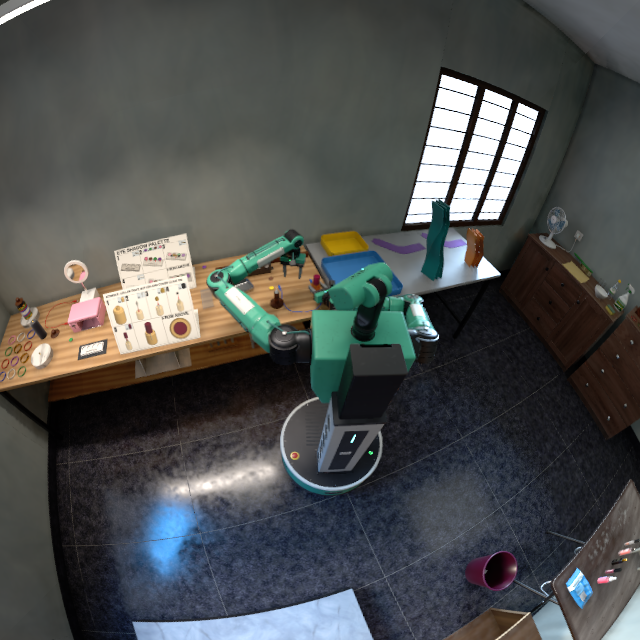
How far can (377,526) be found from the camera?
59.27 inches

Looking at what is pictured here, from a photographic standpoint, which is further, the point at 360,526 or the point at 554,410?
the point at 554,410

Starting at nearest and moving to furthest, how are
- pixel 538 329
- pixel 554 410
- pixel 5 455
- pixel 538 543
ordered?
pixel 5 455 → pixel 538 543 → pixel 554 410 → pixel 538 329

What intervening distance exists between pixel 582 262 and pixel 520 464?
199.1 centimetres

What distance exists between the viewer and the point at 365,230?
6.680 feet

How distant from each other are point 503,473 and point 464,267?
150.8 centimetres

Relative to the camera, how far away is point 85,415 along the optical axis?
68.13 inches

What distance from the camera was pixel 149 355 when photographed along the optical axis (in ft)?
4.215

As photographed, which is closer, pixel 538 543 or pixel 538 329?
pixel 538 543

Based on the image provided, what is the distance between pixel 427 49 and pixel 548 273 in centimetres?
226.1

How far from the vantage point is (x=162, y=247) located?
1450mm

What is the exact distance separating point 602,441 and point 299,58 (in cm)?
370.4

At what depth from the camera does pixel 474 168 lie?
195.6 centimetres

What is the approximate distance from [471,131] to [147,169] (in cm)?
205.1

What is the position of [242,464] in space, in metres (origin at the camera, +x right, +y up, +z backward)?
(-0.479, -0.894, -1.707)

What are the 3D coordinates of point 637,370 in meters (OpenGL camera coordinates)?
(2.614, -0.416, -1.514)

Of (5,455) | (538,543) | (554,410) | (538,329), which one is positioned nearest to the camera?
(5,455)

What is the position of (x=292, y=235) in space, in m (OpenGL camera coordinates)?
(-0.117, 0.359, -1.264)

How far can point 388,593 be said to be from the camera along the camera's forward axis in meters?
1.217

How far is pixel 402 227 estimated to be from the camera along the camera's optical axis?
7.131 feet

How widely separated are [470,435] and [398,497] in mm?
723

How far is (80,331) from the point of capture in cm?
130.7
